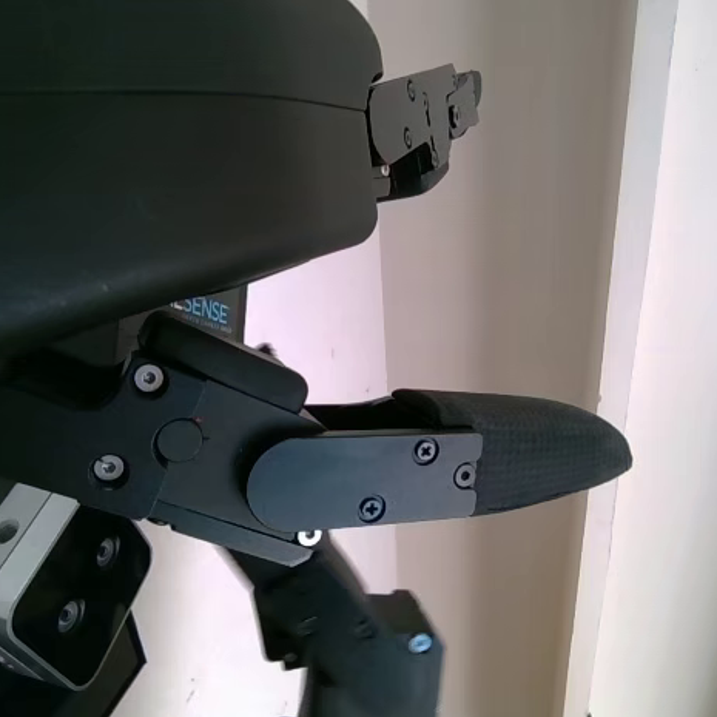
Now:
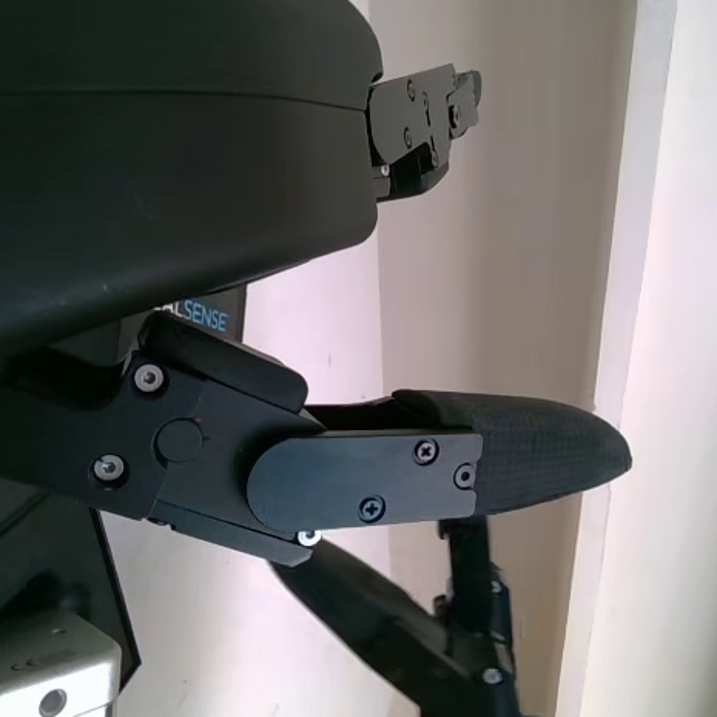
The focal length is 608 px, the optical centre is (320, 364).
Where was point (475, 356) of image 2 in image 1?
[473, 350]
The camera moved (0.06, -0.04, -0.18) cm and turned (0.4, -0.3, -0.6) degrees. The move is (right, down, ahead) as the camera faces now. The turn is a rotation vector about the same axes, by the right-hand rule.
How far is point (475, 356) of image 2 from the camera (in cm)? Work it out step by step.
Same point in image 1: (473, 350)
Lens distortion: small
With the camera's turn undone = (473, 350) rotated by (-0.4, 0.3, 0.6) degrees = (476, 356)
Disparity in x = 476 - 475 = 1 px, too small to triangulate
Depth by eye ≈ 49.5 cm
